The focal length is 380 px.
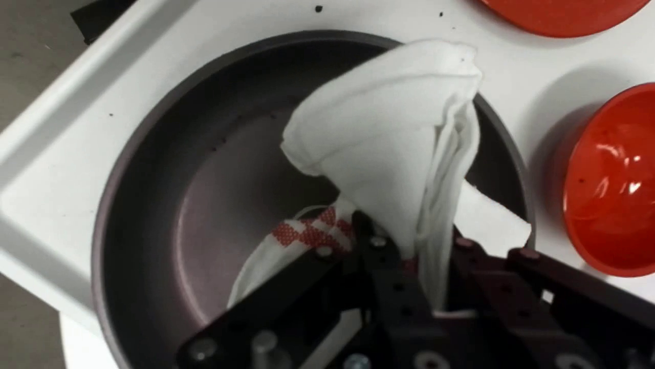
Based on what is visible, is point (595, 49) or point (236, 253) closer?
point (236, 253)

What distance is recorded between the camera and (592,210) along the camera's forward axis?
0.368 metres

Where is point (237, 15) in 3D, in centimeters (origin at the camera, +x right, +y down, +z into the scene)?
(-6.6, -12.6, 27.7)

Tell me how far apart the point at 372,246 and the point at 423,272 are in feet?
0.075

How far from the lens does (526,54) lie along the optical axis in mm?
332

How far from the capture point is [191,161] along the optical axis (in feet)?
0.914

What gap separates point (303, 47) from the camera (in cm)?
24.2

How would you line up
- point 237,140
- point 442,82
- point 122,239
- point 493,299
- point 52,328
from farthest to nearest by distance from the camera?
point 52,328 → point 237,140 → point 122,239 → point 442,82 → point 493,299

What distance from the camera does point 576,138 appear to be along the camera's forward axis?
300 millimetres

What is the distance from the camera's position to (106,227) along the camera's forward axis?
0.781ft

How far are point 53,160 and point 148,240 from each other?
0.086 m

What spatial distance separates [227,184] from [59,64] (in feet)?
3.022

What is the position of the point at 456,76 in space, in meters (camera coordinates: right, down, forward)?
(0.048, -0.041, 0.140)

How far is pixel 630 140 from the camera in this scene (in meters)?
0.356

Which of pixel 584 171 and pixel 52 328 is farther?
pixel 52 328

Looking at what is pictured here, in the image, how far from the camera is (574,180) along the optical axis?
0.358 metres

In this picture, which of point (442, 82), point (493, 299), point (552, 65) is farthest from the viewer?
point (552, 65)

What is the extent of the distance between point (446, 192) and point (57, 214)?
0.277 meters

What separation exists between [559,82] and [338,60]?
22.1 cm

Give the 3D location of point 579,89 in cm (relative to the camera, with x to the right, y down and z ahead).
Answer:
(23.4, -9.0, 34.9)

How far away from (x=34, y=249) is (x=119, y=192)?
0.316 feet

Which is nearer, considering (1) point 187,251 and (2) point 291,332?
(2) point 291,332

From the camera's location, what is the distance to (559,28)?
312 mm
